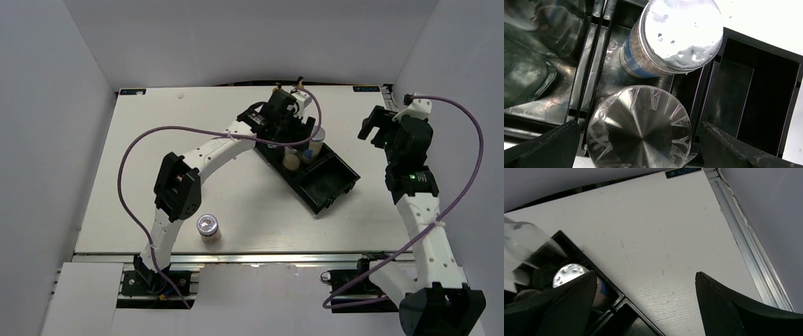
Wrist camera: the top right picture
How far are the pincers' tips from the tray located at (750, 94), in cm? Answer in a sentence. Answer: The gap between the jaw tips and the tray located at (750, 94) is about 23.8cm.
